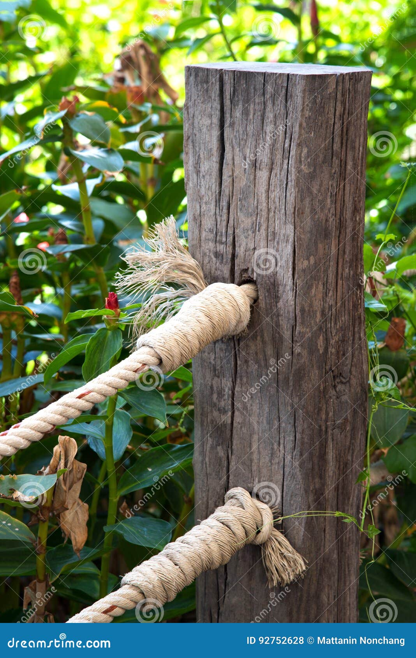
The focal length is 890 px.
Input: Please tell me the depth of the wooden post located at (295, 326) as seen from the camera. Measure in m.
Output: about 0.935 m
